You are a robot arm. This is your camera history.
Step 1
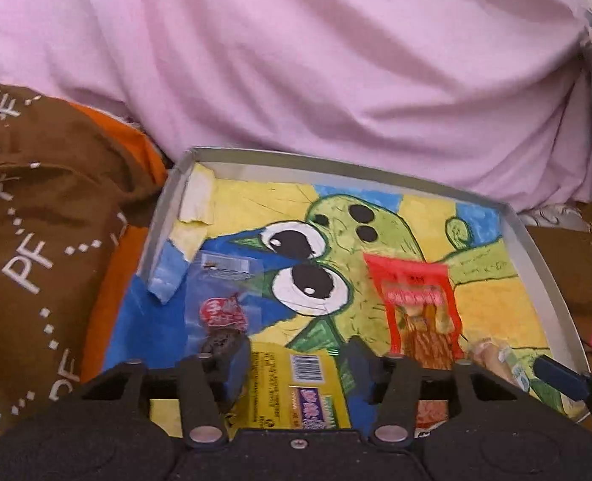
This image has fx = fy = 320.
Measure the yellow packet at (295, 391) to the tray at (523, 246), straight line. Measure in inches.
11.1 inches
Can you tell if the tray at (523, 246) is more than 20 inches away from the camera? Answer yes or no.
no
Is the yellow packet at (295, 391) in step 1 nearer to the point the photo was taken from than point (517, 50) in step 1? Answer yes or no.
yes
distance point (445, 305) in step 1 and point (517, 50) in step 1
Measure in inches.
12.7 inches
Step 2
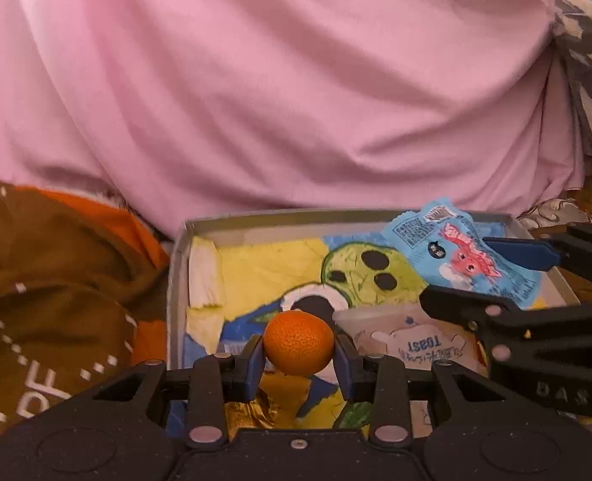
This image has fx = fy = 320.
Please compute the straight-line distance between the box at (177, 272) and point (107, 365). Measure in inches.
3.2 inches
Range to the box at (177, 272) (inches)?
7.8 inches
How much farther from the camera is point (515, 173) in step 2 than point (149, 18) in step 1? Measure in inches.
4.7 inches
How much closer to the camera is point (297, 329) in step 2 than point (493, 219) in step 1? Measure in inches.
6.8 inches
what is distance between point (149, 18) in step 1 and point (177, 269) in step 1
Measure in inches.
8.7 inches
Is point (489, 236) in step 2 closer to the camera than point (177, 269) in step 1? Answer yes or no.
no
